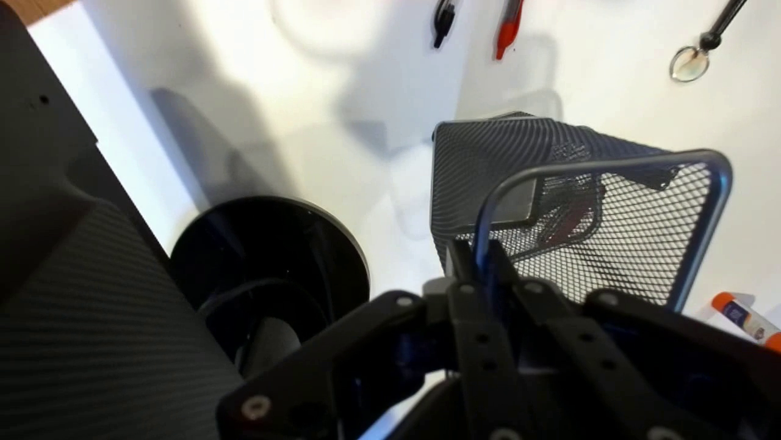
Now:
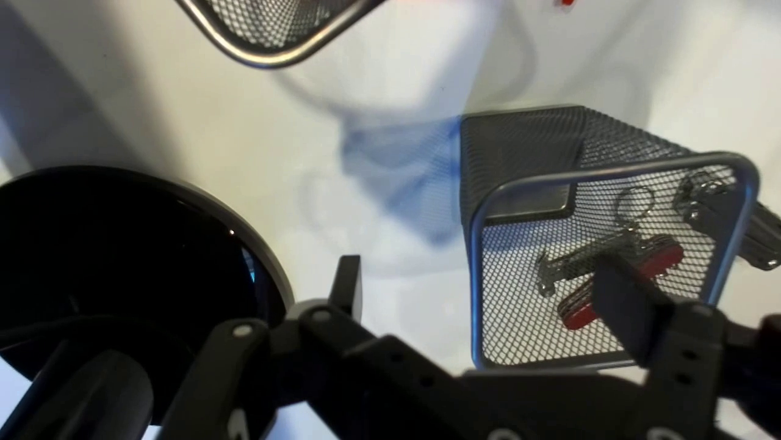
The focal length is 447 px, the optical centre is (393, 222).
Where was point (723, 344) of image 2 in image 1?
on the gripper
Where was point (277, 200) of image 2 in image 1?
[351, 200]
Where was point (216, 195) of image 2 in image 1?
[316, 203]
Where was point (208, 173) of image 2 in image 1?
[310, 190]
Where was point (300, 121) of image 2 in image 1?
[360, 150]
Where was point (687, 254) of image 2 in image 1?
[608, 189]
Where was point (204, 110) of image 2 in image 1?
[306, 154]
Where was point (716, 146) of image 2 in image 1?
[607, 120]
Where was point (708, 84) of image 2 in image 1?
[590, 85]
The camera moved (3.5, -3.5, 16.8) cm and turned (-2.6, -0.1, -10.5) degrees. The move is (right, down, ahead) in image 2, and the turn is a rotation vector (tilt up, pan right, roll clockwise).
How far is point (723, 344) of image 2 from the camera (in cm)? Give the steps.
In image 1: it moves with the camera, so can't triangulate
Depth ≈ 9.7 cm
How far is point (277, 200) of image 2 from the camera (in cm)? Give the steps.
In image 1: (351, 200)
Lens distortion: small
Without the rotation = (351, 200) rotated by (2.6, 0.1, 10.5) degrees = (358, 172)
Parallax in x = 358 − 277 = 81 px
Pixels from centre = 358 − 393 = -35 px
Depth = (focal length × move right − pixels from centre × move ahead) / parallax = (447 × 3.5 − (-35) × 16.8) / 81 = (1564.5 − (-588)) / 81 = 2152.5 / 81 = 26.6 cm
